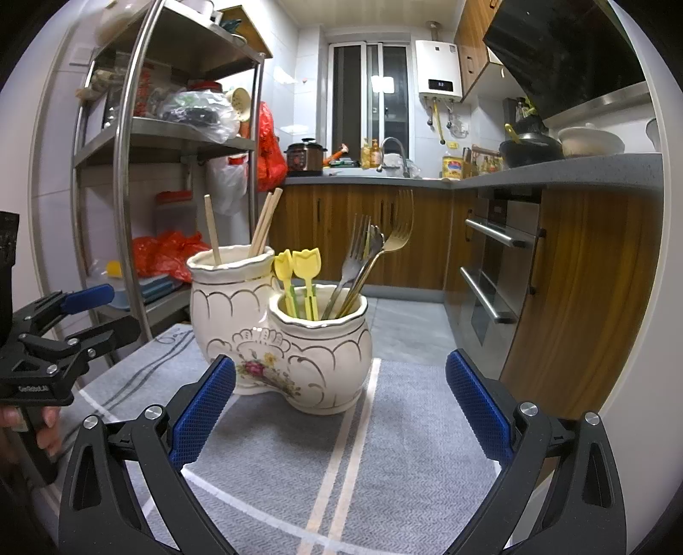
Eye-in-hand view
Estimate how far from the lens the spot at [227, 93] is.
(a) 2027 mm (b) 1008 mm
=> b
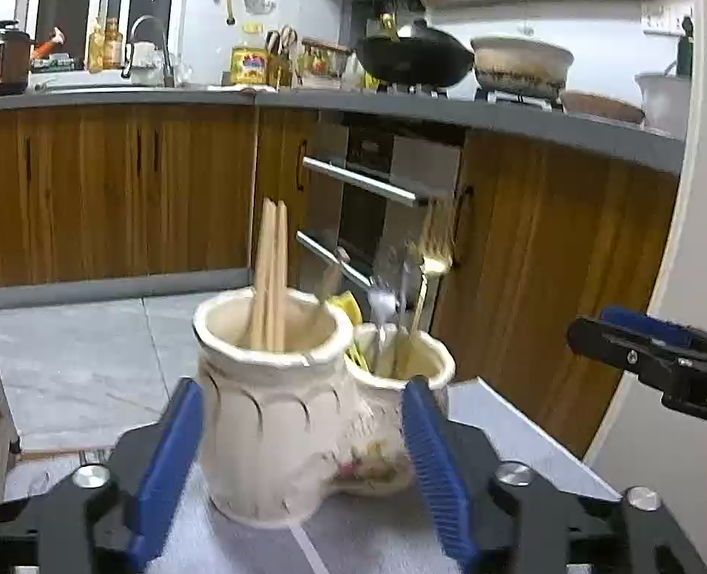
Estimate how far from the lens the spot at [152, 399] is.
(a) 3905 mm (b) 1109 mm (c) 2081 mm (d) 591 mm
=> b
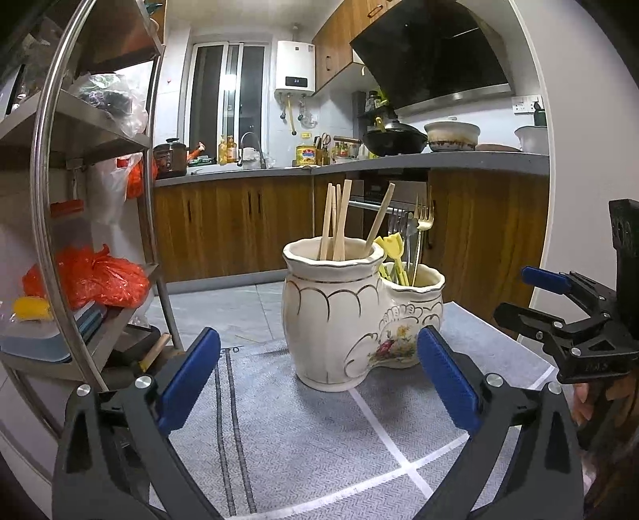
Estimate how far from the lens the spot at [247, 89] is.
(a) 3731 mm (b) 1844 mm
=> b
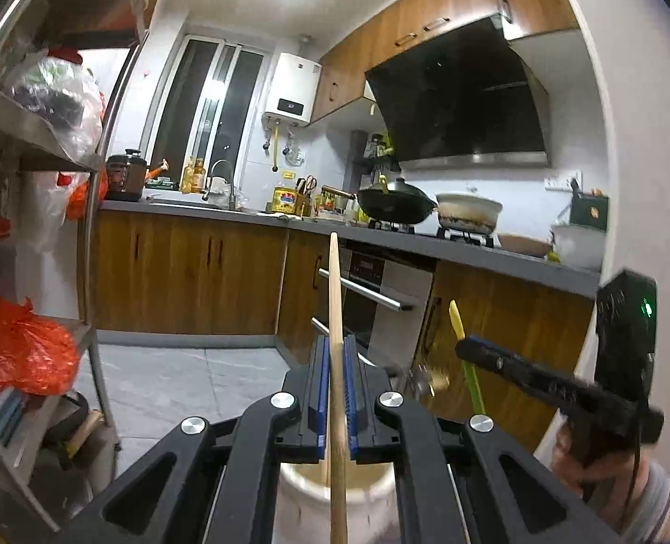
Estimate how far from the lens the spot at [164, 64] is.
(a) 3315 mm (b) 2098 mm (c) 1328 mm (d) 840 mm
=> c
